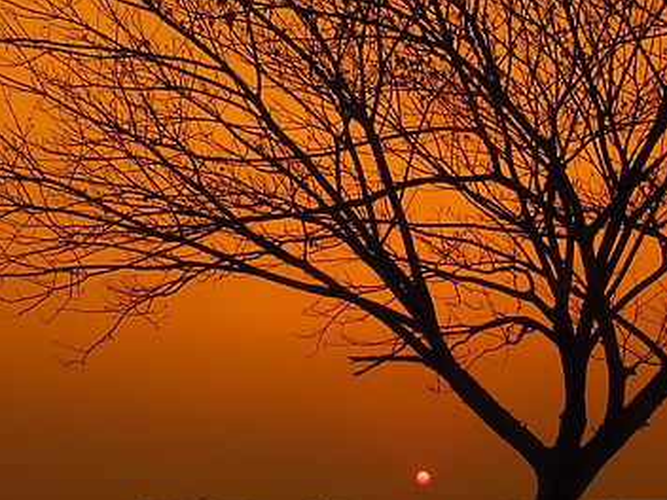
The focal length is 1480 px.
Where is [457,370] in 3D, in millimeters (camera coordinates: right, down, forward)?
(1008, 972, 12052)

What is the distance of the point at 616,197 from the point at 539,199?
591mm

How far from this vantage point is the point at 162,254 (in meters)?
11.7

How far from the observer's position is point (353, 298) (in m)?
11.9

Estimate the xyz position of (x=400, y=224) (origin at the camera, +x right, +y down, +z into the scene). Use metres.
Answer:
(0.54, -0.21, 11.76)

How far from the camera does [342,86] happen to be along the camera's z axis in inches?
448

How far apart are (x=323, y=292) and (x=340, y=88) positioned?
1686 mm

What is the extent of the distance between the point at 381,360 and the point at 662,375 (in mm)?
2293

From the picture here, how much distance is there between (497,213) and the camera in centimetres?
1150

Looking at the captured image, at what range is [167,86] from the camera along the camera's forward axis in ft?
38.4

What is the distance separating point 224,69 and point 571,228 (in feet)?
9.92

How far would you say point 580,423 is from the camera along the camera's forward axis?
1183 cm

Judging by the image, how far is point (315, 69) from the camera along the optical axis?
1145cm

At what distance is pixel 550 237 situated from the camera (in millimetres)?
11429

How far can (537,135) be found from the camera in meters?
11.3

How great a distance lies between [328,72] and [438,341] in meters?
2.33

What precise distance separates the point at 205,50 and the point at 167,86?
16.7 inches

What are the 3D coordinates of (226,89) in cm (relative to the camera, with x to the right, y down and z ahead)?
(-86, -129, 1186)
